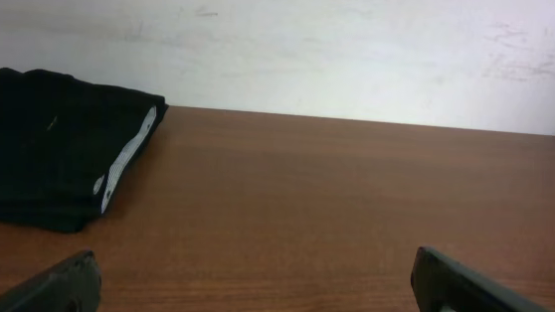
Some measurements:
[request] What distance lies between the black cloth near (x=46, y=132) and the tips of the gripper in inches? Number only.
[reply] 16.3
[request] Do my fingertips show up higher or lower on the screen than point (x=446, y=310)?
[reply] higher
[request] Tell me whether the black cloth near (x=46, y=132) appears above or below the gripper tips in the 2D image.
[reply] above
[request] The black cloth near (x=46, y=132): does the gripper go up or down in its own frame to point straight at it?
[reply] down
